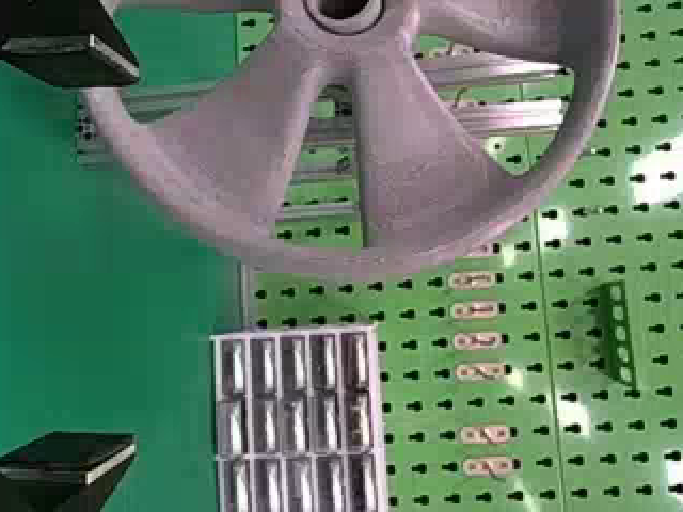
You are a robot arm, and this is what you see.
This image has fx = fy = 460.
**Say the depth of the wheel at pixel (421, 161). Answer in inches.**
9.7

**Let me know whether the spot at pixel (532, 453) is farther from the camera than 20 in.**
Yes

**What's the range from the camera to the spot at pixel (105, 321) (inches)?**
16.9

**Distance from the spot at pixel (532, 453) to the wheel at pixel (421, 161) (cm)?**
65.1

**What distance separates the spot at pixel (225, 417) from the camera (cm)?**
61.2

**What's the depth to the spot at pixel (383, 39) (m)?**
0.232

